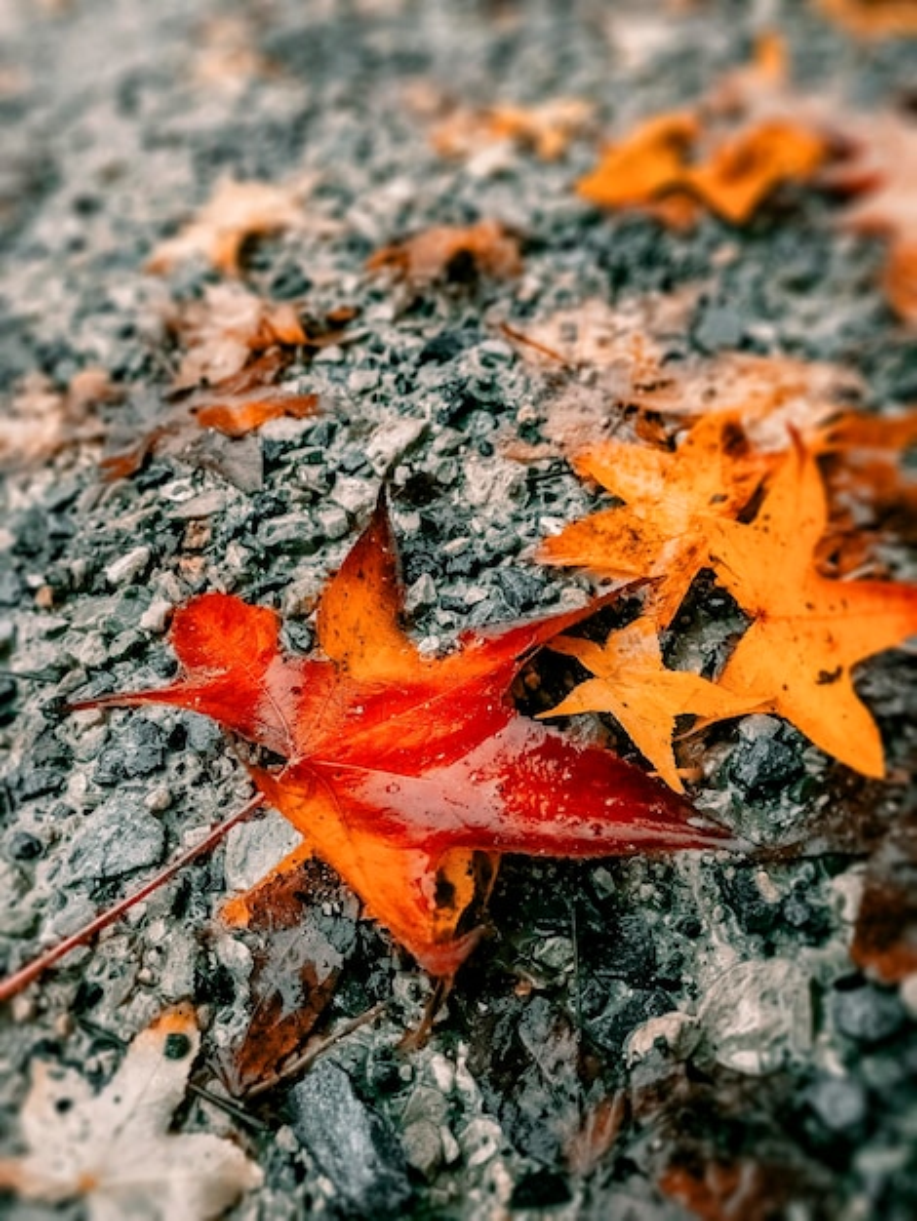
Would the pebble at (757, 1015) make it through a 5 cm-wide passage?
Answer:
yes
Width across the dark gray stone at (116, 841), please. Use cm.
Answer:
1.4
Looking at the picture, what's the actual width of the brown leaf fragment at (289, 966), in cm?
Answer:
2.2
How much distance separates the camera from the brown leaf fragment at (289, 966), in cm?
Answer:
27.0
